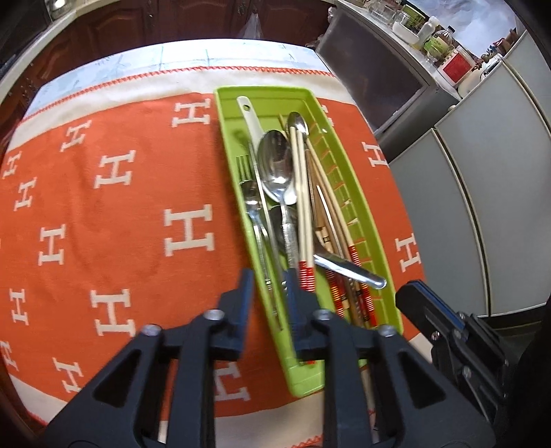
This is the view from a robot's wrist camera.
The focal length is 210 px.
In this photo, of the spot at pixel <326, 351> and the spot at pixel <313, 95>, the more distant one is the spot at pixel <313, 95>.
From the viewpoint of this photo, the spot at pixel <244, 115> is 20 cm away.
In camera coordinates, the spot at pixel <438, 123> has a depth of 40 cm.
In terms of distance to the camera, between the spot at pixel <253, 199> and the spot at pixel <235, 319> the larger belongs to the spot at pixel <253, 199>.
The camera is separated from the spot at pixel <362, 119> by 30 cm.
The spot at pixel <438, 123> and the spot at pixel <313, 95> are 47 cm apart.
